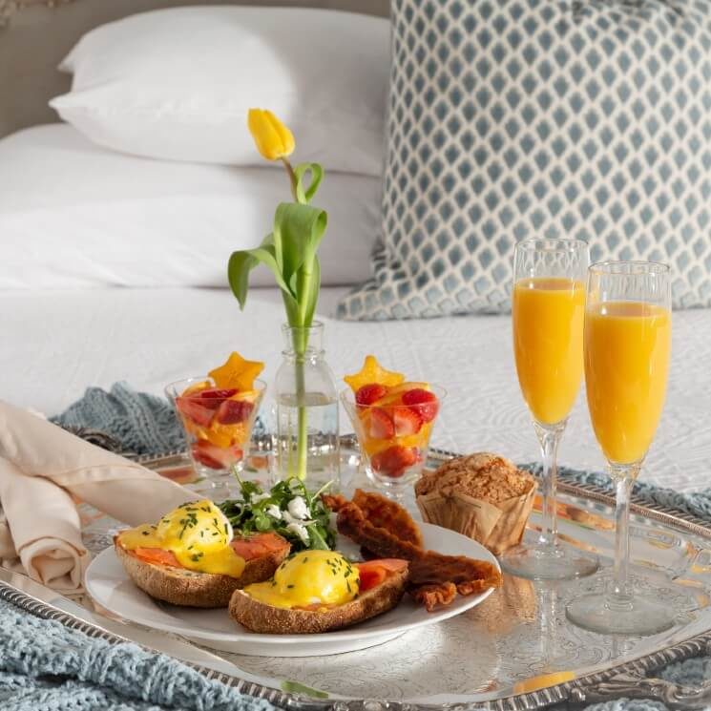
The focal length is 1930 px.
est. length of the champagne flute @ (x=626, y=416) (metres):
0.23
camera-nearest of the white pillow @ (x=227, y=78) and the champagne flute @ (x=626, y=416):
champagne flute
the toasted bread slice @ (x=317, y=618) longest visible dimension (metres):
0.10
range to the glass vase (metres):
1.40
grip width for the glass vase (metres):
0.04
